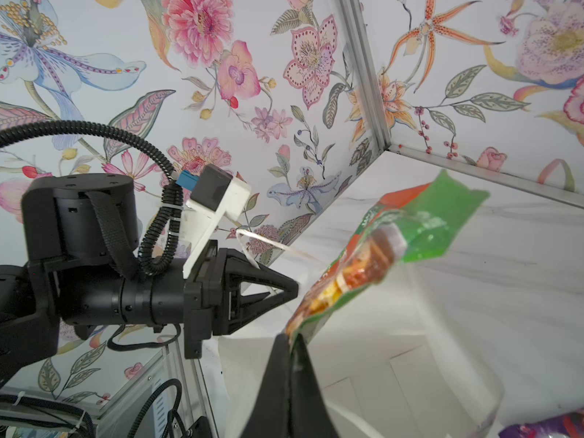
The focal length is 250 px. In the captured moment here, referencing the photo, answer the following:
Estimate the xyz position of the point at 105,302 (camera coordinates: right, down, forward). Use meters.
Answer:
(-0.157, 0.065, 0.205)

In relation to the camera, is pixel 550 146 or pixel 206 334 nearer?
pixel 206 334

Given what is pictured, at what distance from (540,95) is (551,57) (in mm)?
57

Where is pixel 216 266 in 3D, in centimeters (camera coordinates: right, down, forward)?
(-6.9, 4.0, 22.2)

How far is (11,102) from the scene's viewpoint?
338mm

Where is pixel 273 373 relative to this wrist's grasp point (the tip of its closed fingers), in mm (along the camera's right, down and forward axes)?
(-2, -3, -23)

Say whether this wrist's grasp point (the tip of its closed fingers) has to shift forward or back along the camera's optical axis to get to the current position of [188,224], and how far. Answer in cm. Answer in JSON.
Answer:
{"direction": "forward", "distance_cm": 12.2}

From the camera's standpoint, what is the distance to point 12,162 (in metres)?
0.366

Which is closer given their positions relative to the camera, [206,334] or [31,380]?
[206,334]

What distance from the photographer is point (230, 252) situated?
0.253m

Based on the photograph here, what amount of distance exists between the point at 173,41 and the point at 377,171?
1.764ft

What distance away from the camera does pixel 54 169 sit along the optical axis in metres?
0.395

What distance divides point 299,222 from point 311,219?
0.139 ft

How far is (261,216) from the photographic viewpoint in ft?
2.131

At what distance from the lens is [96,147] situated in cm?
41.0

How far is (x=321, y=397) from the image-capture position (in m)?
0.066

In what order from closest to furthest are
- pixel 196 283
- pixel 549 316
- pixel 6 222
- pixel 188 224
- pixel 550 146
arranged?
pixel 196 283 < pixel 188 224 < pixel 549 316 < pixel 6 222 < pixel 550 146

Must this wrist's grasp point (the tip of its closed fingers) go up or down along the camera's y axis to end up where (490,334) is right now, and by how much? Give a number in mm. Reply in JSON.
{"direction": "down", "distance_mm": 111}

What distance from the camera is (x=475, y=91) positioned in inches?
18.40

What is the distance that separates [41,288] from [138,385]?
0.593m

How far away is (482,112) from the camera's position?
0.483 m

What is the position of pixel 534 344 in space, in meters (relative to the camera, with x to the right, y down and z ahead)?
(0.329, 0.159, 0.349)

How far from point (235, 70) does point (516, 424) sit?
2.114ft

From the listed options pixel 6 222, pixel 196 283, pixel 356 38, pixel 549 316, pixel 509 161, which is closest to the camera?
pixel 196 283

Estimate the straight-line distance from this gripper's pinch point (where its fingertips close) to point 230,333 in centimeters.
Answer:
16.5

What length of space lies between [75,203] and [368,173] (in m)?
0.638

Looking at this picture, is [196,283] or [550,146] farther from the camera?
[550,146]
